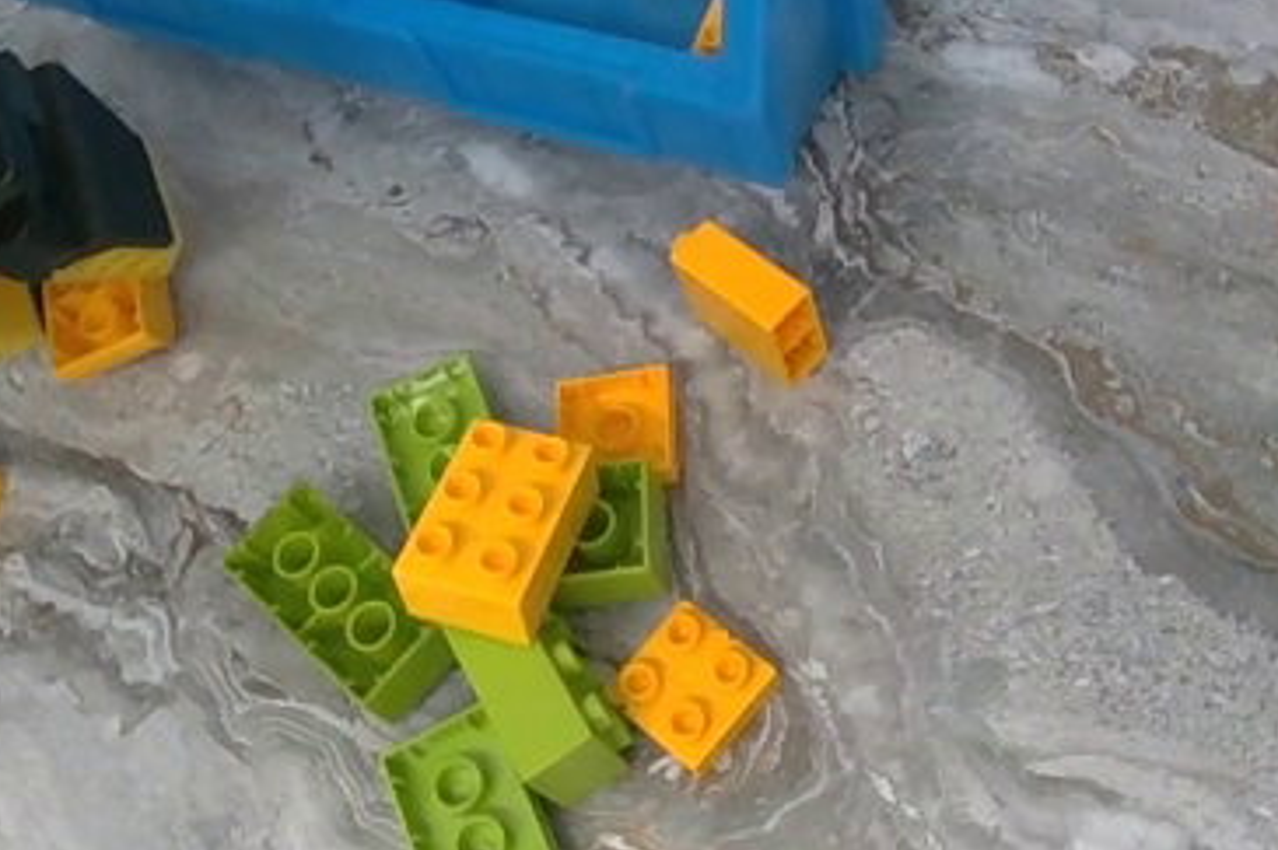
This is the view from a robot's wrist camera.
Could you tell me the width of the orange lego at (498,526)?
A) 0.131 m
B) 0.068 m
C) 0.035 m
-> C
How distant is the orange lego at (498,526) from the lime green lego at (313,568)?
A) 0.336 m
B) 0.115 m
C) 0.067 m
D) 0.197 m
-> C
The orange lego at (498,526) — real length?
A) 0.073 m
B) 0.034 m
C) 0.050 m
-> C
Report the depth value at the orange lego at (498,526).
A) 0.943 m
B) 1.619 m
C) 0.550 m
D) 0.320 m
-> D
